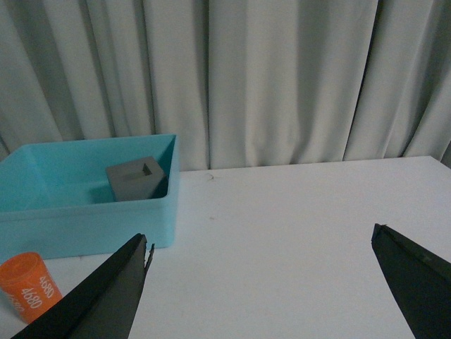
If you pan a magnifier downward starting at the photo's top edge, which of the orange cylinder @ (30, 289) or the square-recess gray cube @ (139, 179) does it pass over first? the square-recess gray cube
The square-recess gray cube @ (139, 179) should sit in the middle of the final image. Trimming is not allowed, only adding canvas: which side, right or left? left
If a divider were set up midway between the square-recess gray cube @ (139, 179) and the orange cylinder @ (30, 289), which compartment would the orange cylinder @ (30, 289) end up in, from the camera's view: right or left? left
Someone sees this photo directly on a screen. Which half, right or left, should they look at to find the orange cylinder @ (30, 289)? left
